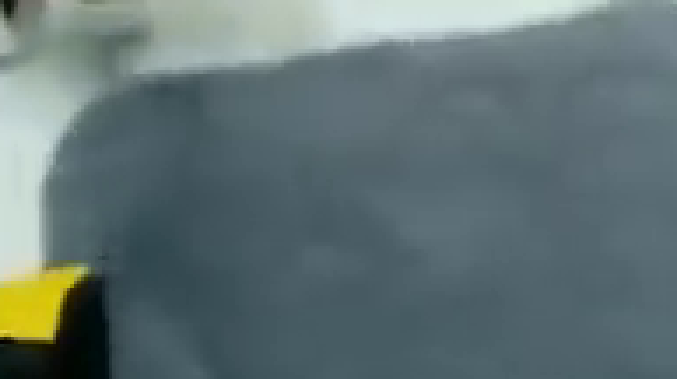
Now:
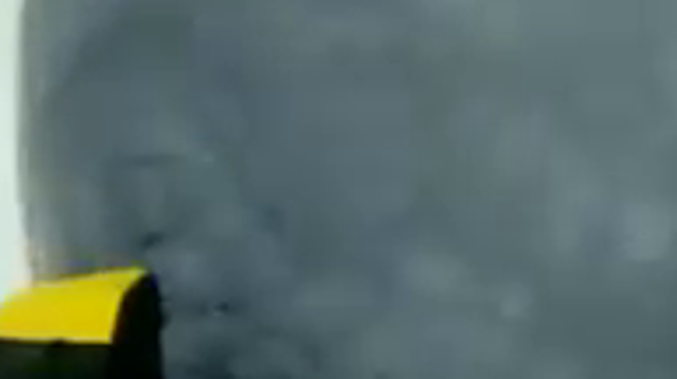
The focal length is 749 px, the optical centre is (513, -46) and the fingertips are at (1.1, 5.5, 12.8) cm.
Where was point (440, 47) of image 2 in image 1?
[416, 266]
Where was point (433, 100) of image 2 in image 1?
[407, 320]
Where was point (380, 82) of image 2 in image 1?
[360, 296]
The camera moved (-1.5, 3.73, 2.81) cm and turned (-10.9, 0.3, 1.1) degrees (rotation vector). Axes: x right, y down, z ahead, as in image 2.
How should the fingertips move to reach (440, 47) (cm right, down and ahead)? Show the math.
Match in image 1: (416, 266)
Lens distortion: too large to triangulate
Depth ≈ 17.0 cm
Right of the camera = (x - centre x) · depth / focal length = (440 - 513) · 17.0 / 749 = -1.7 cm
Down from the camera = (y - centre y) · depth / focal length = (47 - (-46)) · 17.0 / 749 = 2.1 cm
Offset = (right, down, depth) - fingertips = (-1.7, 2.1, 17.0) - (1.1, 5.5, 12.8) = (-2.8, -3.4, 4.2) cm
Would the fingertips close on that exact spot? no
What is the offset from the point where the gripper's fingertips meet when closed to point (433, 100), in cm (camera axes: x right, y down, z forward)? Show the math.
Match in image 1: (407, 320)
Lens distortion: too large to triangulate
Depth ≈ 14.9 cm
Right of the camera = (x - centre x) · depth / focal length = (433 - 513) · 14.9 / 749 = -1.6 cm
Down from the camera = (y - centre y) · depth / focal length = (100 - (-46)) · 14.9 / 749 = 2.9 cm
Offset = (right, down, depth) - fingertips = (-1.6, 2.9, 14.9) - (1.1, 5.5, 12.8) = (-2.7, -2.6, 2.1) cm
Would the fingertips close on that exact spot? no
